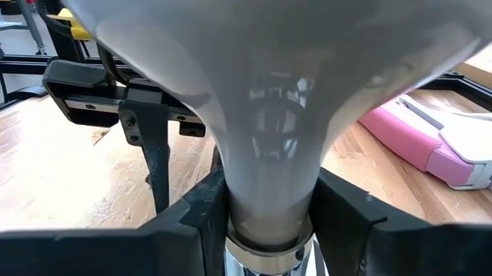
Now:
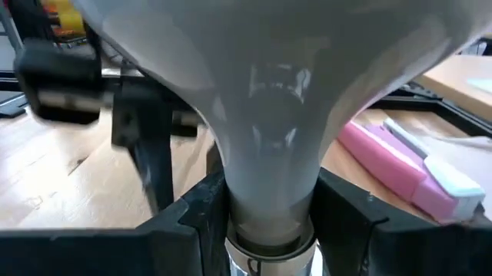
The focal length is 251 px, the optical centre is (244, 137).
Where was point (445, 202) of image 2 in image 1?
[460, 168]
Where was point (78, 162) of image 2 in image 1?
[102, 134]
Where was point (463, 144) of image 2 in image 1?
[482, 118]
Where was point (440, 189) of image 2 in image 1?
[455, 155]
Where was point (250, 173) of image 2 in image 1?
moved
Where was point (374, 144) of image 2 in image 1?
[389, 116]
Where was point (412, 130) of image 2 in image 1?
[430, 106]
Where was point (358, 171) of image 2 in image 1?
[372, 143]
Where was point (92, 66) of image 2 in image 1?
moved
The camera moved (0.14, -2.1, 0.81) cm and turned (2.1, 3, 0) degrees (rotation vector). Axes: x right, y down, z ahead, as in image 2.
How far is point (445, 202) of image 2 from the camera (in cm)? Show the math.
In image 1: (460, 168)
Lens distortion: small
Corrected for the turn = (460, 168) rotated by (-2.1, -3, 0) degrees = (439, 176)
Disparity in y = 176 - 202 = -26 px
Pixels from centre = 176 - 137 = 39 px
Depth = (focal length × move down - pixels from centre × move ahead) / disparity = (251 × (-2.1) - 39 × 0.81) / (-26) = (-527.1 - 31.59) / (-26) = -558.69 / (-26) = 21.5 cm
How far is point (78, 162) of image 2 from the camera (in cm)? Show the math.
In image 1: (102, 134)
Lens distortion: small
Corrected for the turn = (102, 134) rotated by (-2.1, -3, 0) degrees = (84, 143)
Disparity in y = 143 - 162 = -19 px
Pixels from centre = 143 - 137 = 6 px
Depth = (focal length × move down - pixels from centre × move ahead) / disparity = (251 × (-2.1) - 6 × 0.81) / (-19) = (-527.1 - 4.86) / (-19) = -531.96 / (-19) = 28.0 cm
